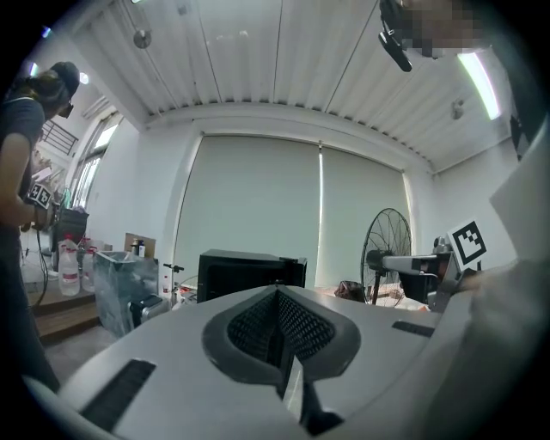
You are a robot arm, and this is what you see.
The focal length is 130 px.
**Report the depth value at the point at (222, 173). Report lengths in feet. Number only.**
5.0

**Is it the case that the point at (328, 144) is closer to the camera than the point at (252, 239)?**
no

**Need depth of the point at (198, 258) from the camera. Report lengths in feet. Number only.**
4.5

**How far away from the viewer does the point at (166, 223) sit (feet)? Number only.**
3.9

